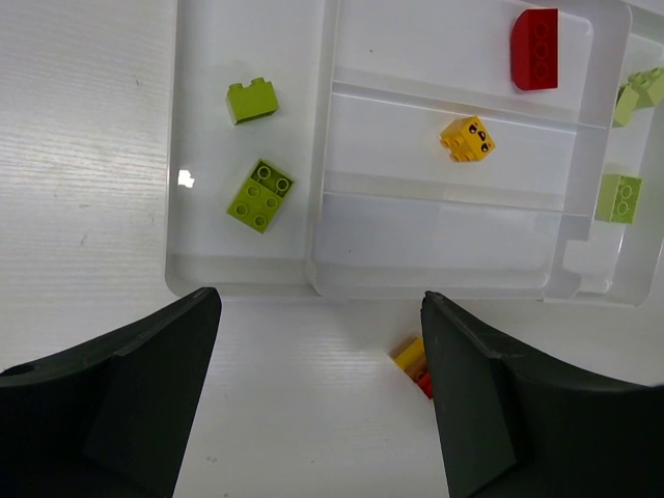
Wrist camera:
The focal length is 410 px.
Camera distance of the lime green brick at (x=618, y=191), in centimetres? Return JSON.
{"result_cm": 40}
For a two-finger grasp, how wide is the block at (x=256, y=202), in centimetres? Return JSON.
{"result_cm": 3}
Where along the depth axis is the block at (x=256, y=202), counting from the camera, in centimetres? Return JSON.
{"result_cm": 30}
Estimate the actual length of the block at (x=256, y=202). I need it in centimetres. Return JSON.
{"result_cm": 5}
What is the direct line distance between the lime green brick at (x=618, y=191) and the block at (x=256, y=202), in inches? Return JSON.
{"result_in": 14}
